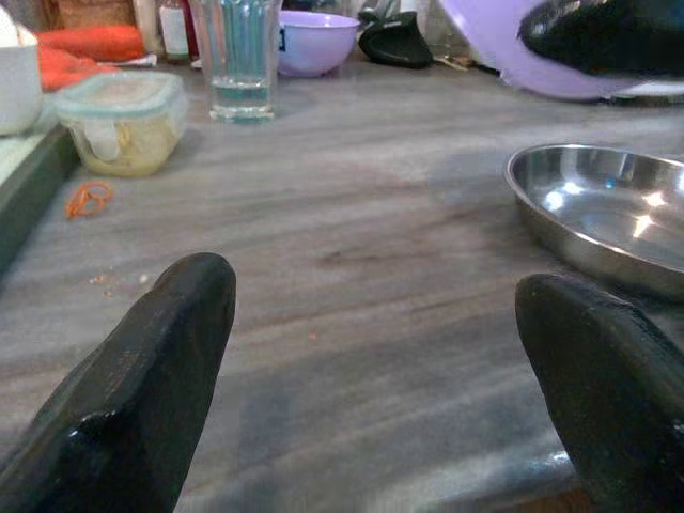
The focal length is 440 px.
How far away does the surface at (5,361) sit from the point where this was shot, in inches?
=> 6.0 in
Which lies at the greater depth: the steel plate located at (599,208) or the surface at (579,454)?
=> the steel plate located at (599,208)
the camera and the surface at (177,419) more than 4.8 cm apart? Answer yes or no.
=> yes
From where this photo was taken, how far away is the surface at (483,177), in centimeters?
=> 30.7 cm
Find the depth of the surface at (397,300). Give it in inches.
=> 7.6 in
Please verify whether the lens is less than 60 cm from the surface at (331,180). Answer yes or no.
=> yes
